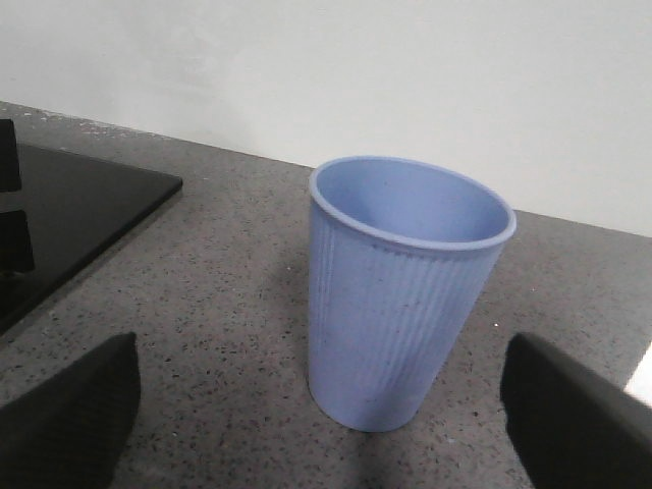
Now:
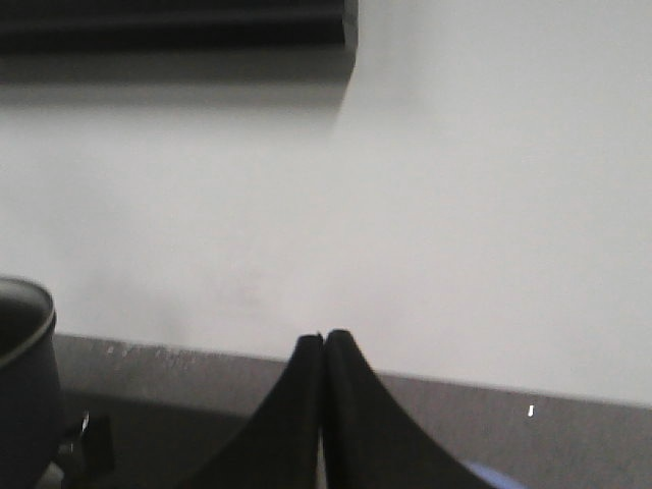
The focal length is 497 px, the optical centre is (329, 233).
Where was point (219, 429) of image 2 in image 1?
[145, 184]
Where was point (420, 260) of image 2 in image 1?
[386, 47]
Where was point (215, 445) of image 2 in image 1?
[139, 195]
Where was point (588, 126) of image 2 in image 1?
out of view
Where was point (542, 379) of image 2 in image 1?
hidden
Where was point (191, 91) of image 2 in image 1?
out of view
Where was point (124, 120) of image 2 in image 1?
out of view
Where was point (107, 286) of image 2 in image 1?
[26, 42]
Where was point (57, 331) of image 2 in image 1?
out of view
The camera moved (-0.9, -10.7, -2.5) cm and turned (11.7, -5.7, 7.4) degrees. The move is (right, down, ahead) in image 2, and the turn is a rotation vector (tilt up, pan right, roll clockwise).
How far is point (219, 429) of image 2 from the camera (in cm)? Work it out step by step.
In image 1: (145, 184)
Lens distortion: small
With the camera's turn undone = (145, 184) rotated by (-11.7, 5.7, -7.4) degrees = (200, 306)
Disparity in y = 306 - 429 = -123 px
Pixels from centre = 306 - 233 = 73 px
Depth = (focal length × move down - pixels from centre × move ahead) / disparity = (497 × (-10.7) - 73 × (-2.5)) / (-123) = (-5317.9 - (-182.5)) / (-123) = -5135.4 / (-123) = 41.8 cm
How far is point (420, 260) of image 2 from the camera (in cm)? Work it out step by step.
In image 1: (386, 47)
Lens distortion: small
With the camera's turn undone = (386, 47) rotated by (-11.7, 5.7, -7.4) degrees = (415, 145)
Disparity in y = 145 - 260 = -115 px
Pixels from centre = 145 - 233 = -88 px
Depth = (focal length × move down - pixels from centre × move ahead) / disparity = (497 × (-10.7) - (-88) × (-2.5)) / (-115) = (-5317.9 - 220) / (-115) = -5537.9 / (-115) = 48.2 cm
